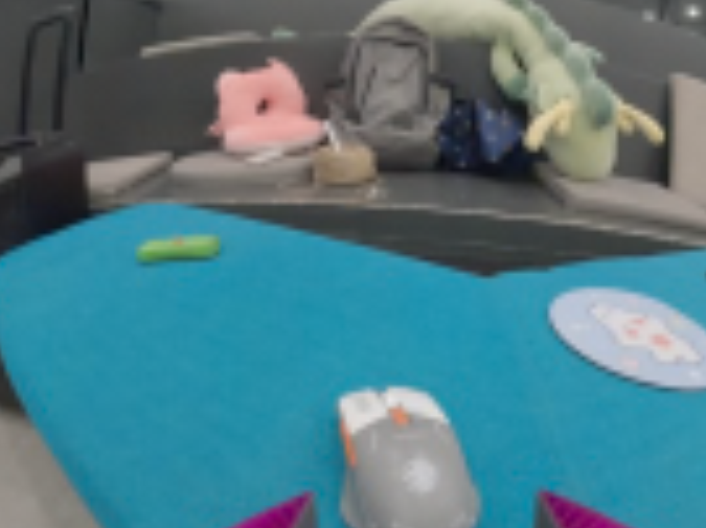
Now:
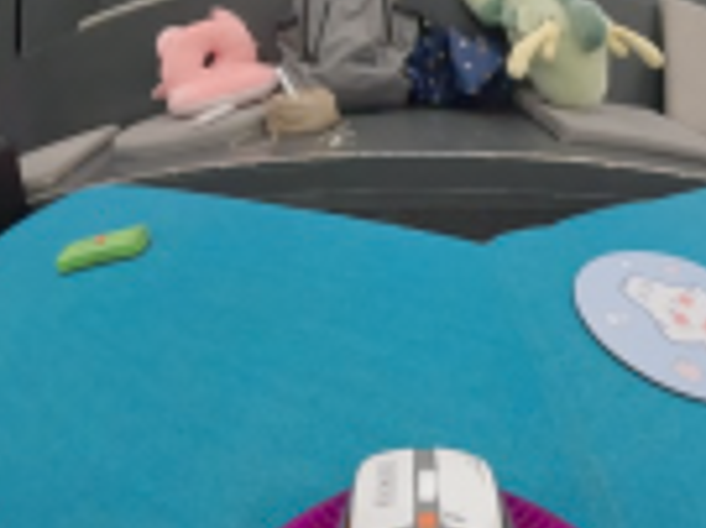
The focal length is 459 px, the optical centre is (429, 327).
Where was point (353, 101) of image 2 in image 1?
[389, 160]
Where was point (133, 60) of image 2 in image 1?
[190, 95]
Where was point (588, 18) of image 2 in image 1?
[598, 97]
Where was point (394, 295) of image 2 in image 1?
[415, 301]
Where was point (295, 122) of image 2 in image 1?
[338, 174]
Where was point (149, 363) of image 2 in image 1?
[227, 324]
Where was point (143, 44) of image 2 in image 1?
[202, 82]
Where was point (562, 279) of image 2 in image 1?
[542, 302]
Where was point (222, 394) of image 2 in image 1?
[286, 346]
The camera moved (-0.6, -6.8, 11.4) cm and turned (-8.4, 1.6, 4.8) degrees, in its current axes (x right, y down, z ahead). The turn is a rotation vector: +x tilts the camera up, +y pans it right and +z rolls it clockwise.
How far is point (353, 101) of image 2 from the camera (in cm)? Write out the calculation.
Same point in image 1: (389, 160)
Lens distortion: too large to triangulate
Depth ≈ 96.8 cm
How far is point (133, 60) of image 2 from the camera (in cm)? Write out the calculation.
Same point in image 1: (190, 95)
Lens distortion: too large to triangulate
Depth ≈ 94.3 cm
